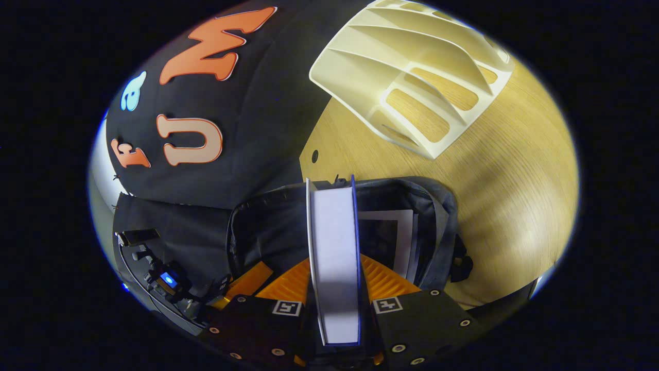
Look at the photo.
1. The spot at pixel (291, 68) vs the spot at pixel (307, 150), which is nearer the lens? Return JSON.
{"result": "spot at pixel (291, 68)"}
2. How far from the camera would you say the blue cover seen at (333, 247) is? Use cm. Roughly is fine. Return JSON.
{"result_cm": 11}
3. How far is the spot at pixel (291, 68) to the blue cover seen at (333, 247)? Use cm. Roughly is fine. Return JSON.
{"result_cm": 57}
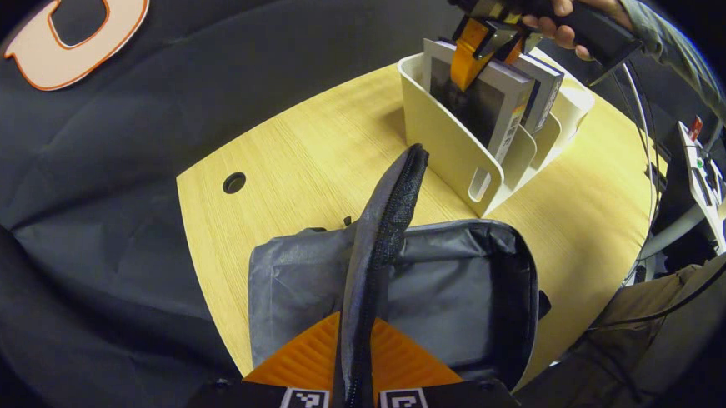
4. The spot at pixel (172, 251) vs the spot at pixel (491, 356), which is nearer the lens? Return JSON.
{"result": "spot at pixel (491, 356)"}
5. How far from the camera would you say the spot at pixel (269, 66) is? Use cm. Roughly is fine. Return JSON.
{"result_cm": 48}
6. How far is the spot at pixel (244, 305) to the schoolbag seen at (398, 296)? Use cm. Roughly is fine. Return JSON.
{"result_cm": 25}
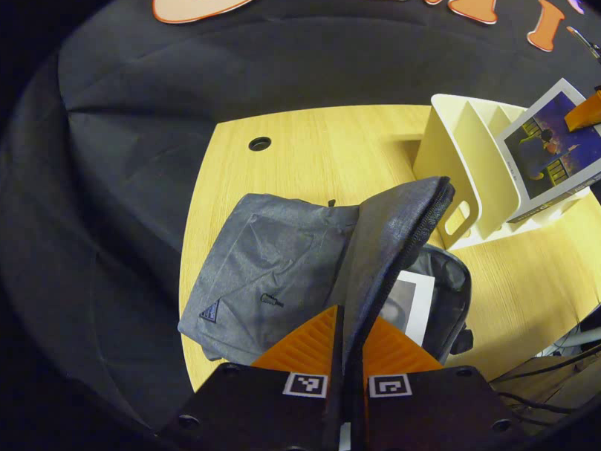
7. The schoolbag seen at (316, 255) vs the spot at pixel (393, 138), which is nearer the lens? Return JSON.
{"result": "schoolbag seen at (316, 255)"}
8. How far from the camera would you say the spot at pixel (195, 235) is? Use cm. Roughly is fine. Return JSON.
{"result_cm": 44}
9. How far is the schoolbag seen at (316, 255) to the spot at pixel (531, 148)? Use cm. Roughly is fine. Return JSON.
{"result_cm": 40}
